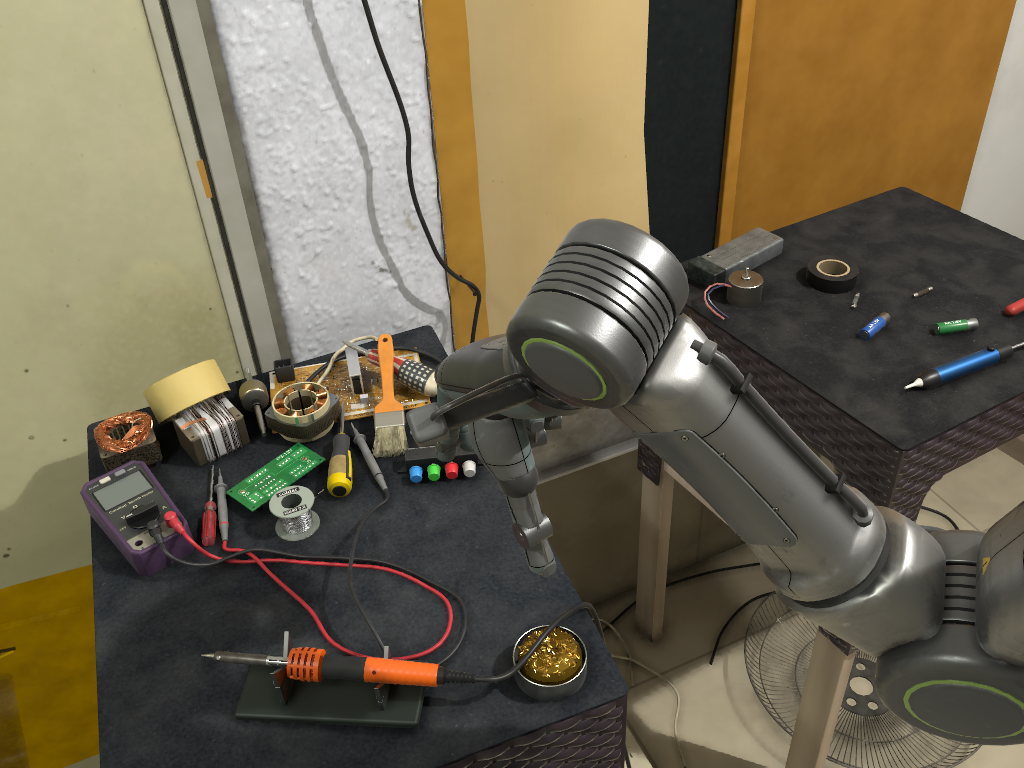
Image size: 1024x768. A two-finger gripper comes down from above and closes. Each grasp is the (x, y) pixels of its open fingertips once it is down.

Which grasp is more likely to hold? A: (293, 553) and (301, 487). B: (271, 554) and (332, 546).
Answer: A

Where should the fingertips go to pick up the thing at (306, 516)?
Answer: [[263, 528], [328, 510]]

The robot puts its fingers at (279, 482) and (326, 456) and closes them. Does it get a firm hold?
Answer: No

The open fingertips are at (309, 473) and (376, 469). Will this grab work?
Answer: Yes

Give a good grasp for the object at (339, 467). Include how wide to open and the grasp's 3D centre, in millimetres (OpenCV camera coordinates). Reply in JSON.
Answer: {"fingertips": [[321, 471], [364, 467]], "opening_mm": 44, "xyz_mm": [-173, 88, 1004]}

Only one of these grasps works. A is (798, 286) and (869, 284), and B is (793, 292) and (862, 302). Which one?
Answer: A

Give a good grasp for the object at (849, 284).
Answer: [[798, 273], [864, 282]]

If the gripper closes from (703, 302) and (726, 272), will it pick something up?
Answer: No

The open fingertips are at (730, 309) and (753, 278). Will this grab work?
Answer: Yes

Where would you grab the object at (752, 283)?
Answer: [[718, 292], [768, 296]]

